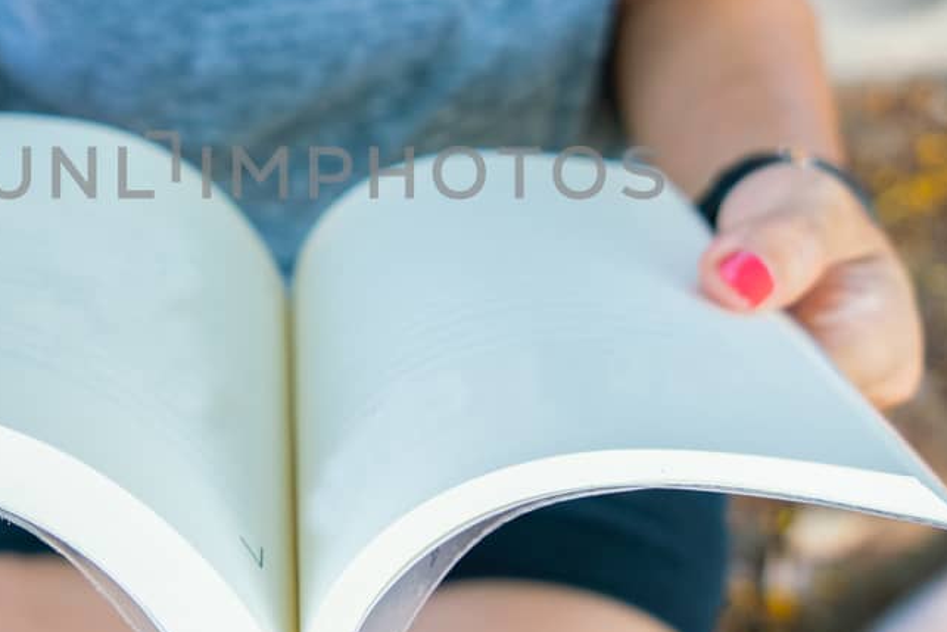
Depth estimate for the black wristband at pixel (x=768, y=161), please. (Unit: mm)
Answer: I'd estimate 438 millimeters.
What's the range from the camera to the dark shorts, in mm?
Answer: That's 461 millimeters.
